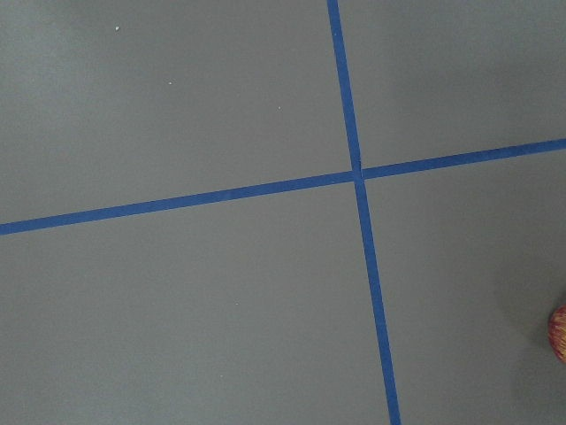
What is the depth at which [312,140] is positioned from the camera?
385 mm

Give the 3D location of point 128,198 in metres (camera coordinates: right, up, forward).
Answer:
(-0.145, 0.015, 0.387)

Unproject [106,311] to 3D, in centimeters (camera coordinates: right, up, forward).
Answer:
(-16.7, -9.2, 38.8)

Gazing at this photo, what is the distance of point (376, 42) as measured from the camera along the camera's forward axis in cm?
38.3

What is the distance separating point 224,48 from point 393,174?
0.198 metres

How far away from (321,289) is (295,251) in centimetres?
4.3

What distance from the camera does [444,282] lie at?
38.5 cm

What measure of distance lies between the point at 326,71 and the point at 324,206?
0.127m

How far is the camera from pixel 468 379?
0.385m

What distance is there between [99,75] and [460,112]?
34.0 centimetres

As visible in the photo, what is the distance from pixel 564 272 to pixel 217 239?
0.327m

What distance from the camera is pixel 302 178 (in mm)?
385

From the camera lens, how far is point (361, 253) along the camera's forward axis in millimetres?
385

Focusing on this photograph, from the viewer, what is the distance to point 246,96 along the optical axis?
38.5cm

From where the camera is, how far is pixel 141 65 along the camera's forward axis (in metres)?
0.385

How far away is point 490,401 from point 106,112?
45.3 centimetres

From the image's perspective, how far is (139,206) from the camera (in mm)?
387

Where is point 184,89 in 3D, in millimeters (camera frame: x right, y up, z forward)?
(-92, 117, 385)
